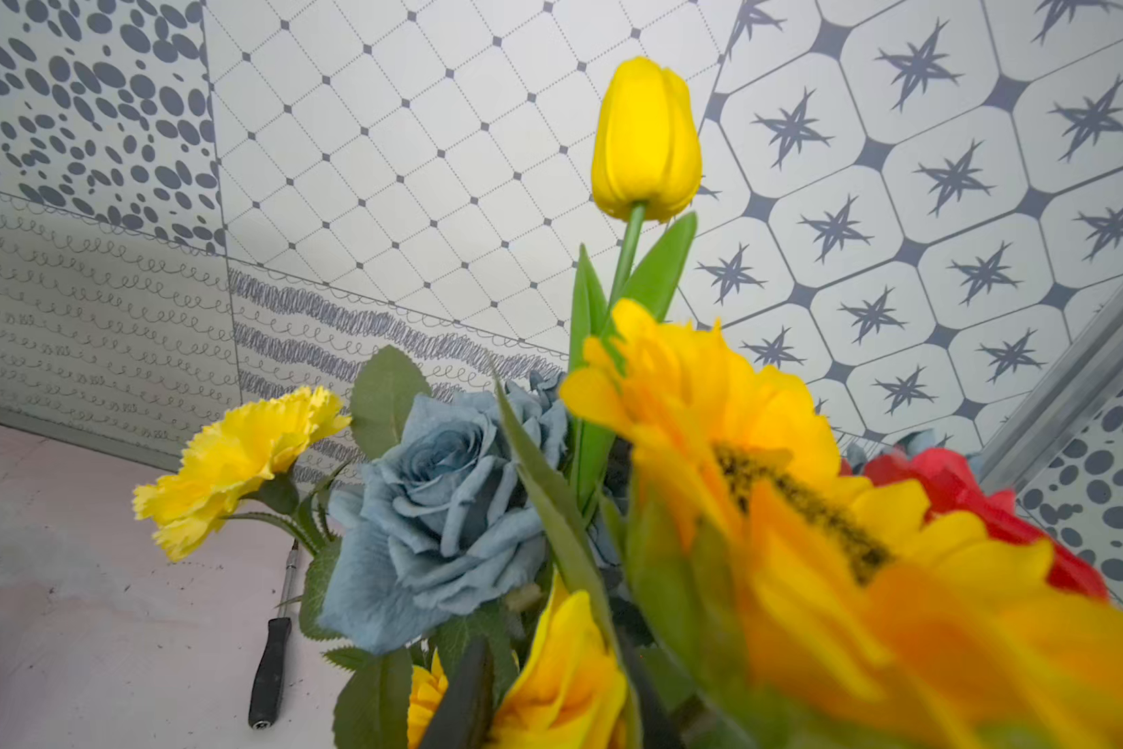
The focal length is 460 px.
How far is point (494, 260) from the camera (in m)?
0.433
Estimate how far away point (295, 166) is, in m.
0.414
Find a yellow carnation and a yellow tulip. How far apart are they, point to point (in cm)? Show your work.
Yellow carnation: pixel (234, 461), depth ≈ 14.7 cm
Yellow tulip: pixel (645, 141), depth ≈ 14.2 cm
Gap in the image plane ≈ 16.1 cm
Depth gap = 14.7 - 14.2 = 0.5 cm
Total distance = sqrt(gap in the image plane^2 + depth gap^2) = sqrt(16.1^2 + 0.5^2) = 16.1 cm
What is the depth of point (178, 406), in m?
0.555
